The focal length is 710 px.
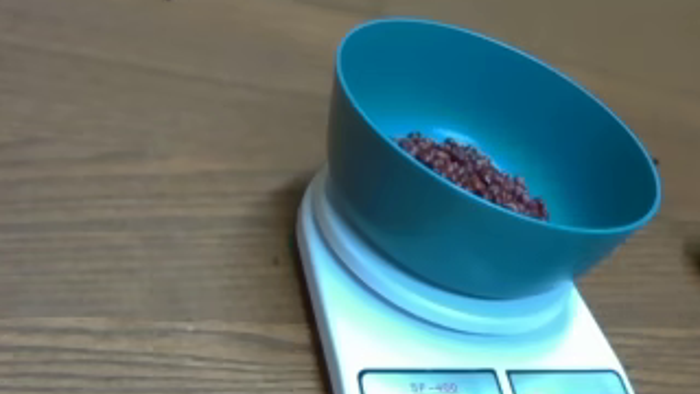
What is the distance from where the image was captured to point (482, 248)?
11.28 inches

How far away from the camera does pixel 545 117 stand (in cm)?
40.3

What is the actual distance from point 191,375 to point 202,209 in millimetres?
105

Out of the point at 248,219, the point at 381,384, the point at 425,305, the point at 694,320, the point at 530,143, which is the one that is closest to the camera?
the point at 381,384

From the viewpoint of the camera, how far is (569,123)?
395 mm

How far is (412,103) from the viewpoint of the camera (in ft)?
1.33

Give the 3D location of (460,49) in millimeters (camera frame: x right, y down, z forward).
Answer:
(63, -83, 399)

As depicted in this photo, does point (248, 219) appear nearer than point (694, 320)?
Yes

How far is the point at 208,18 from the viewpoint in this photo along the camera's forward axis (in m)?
0.55

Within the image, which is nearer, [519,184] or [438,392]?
[438,392]

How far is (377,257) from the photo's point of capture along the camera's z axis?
0.32 meters

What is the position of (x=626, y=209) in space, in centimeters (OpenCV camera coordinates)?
(13.9, 0.6, 34.3)

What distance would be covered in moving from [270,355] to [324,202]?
7.5 centimetres

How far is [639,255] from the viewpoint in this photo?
483 mm

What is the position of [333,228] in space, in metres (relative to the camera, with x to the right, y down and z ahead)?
(-0.007, 0.015, 0.332)

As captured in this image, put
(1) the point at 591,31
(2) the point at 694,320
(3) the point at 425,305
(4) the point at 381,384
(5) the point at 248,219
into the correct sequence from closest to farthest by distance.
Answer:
(4) the point at 381,384
(3) the point at 425,305
(5) the point at 248,219
(2) the point at 694,320
(1) the point at 591,31

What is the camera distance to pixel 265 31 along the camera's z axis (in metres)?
0.56

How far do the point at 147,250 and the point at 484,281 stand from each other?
0.509ft

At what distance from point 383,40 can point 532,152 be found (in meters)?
0.11

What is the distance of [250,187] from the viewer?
0.40 m

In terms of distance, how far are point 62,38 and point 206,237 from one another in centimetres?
18.5

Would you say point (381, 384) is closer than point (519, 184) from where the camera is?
Yes

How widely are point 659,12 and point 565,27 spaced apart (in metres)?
0.11
